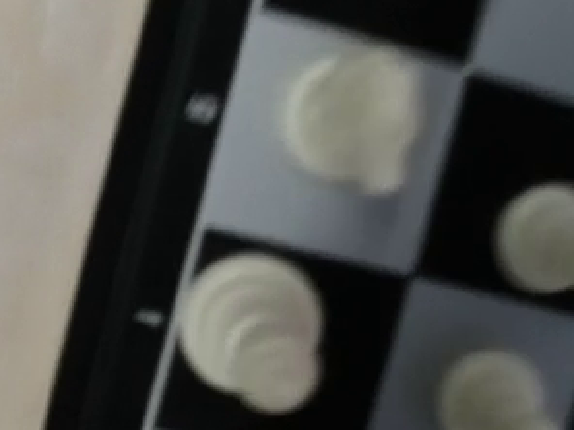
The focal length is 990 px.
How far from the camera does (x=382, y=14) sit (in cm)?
14.0

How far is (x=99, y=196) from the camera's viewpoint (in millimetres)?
149

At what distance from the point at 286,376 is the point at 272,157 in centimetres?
4.1

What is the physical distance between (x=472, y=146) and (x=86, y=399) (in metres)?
0.067

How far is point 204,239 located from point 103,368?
2.4 cm

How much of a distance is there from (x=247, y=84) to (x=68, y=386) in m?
0.051

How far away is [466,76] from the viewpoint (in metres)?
0.143

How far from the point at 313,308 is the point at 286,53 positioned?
0.036 metres

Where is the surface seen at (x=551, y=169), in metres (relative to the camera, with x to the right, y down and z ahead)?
(0.040, -0.007, 0.146)

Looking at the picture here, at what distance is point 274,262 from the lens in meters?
0.137

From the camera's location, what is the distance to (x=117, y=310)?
13.9 cm

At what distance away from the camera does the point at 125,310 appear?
139 mm

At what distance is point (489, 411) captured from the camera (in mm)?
139

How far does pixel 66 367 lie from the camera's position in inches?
5.83

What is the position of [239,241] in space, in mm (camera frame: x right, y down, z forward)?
(-7, 4, 140)

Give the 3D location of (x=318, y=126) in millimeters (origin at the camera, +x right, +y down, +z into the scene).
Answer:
(4, -12, 132)

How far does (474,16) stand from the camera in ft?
0.467
